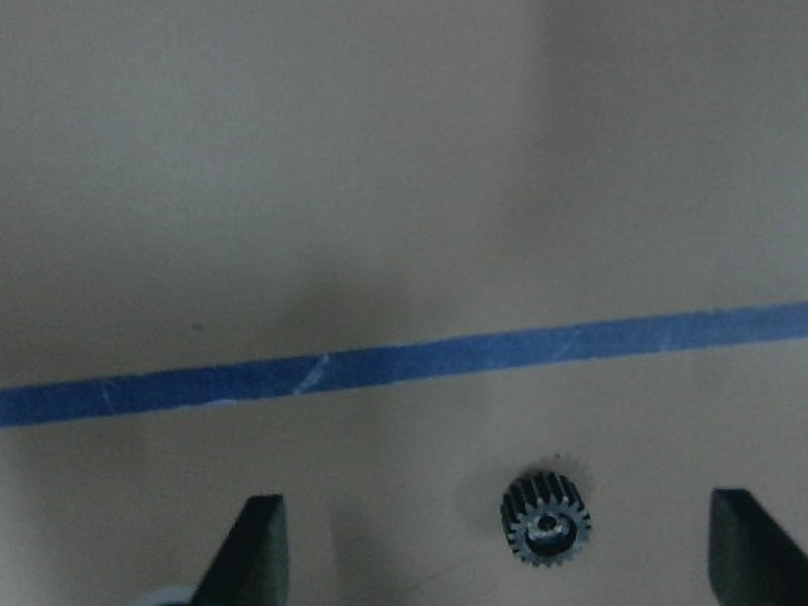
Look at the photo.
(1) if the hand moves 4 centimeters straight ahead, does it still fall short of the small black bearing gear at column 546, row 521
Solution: no
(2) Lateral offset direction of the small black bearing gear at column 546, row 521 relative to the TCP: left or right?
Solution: right
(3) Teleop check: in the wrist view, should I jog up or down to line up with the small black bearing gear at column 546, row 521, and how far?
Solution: down by 1.3 centimeters
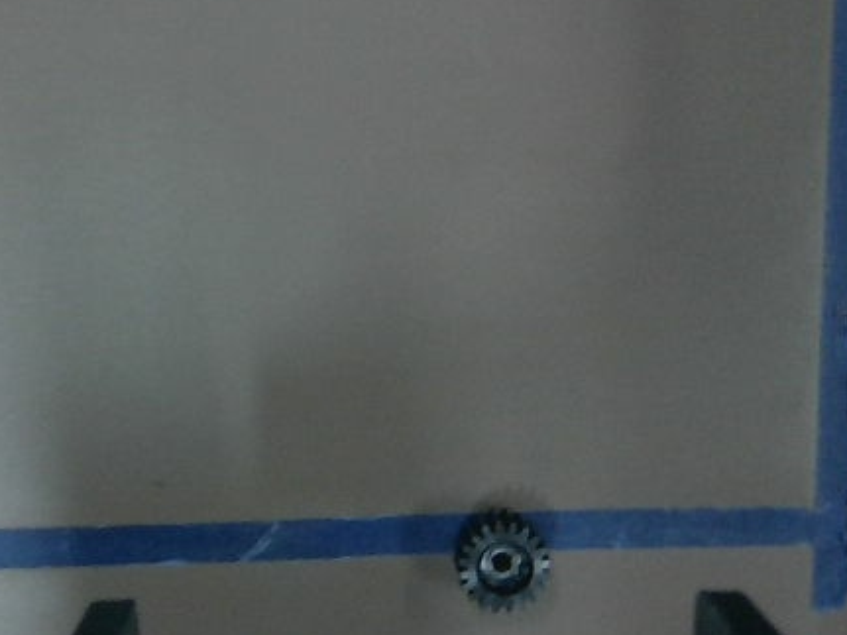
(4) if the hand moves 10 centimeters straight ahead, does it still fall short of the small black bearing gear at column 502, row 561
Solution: no
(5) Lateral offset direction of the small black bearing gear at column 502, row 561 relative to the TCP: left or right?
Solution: right
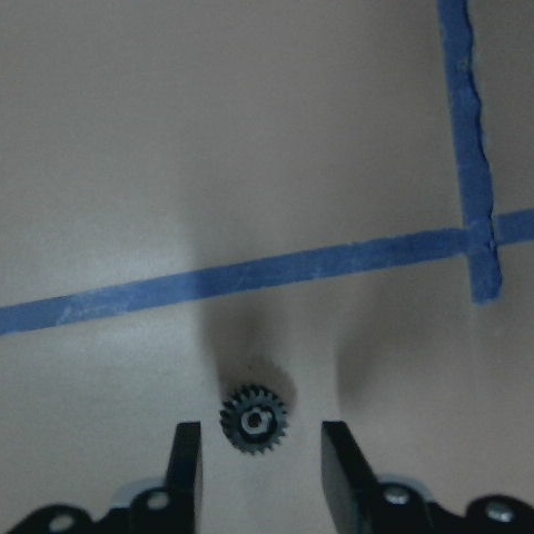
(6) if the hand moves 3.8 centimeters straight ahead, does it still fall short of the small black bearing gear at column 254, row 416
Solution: no
